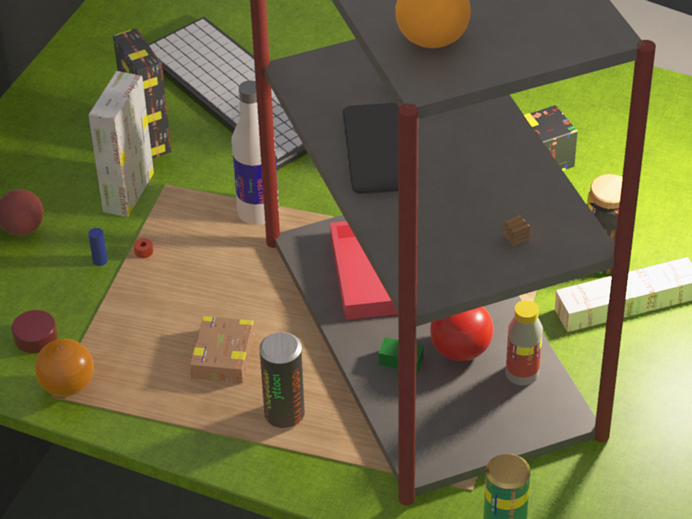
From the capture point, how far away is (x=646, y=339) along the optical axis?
2.617 meters

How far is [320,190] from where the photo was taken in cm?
284.0

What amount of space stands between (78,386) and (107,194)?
364mm

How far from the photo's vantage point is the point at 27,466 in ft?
11.368

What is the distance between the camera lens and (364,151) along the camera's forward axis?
2391 millimetres

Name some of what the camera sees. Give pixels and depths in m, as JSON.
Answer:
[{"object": "cylinder", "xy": [97, 246], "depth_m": 2.710}, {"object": "box", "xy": [640, 295], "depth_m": 2.625}]

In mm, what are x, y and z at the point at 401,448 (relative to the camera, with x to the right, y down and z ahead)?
(68, 229, 2348)

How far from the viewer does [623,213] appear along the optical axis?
7.237ft

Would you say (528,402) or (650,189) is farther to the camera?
(650,189)

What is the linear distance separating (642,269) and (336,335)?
0.430 m

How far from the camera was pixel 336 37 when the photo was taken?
3.094 m

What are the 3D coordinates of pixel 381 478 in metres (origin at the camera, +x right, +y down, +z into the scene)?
(0.045, 0.278, 2.457)

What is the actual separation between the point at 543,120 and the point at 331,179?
0.566 m

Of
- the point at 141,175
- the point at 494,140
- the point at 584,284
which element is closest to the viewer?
the point at 494,140

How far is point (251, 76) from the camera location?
3.001 metres

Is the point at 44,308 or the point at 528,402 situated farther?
the point at 44,308

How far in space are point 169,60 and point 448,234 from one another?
34.76 inches

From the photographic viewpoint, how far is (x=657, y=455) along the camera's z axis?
247.5 cm
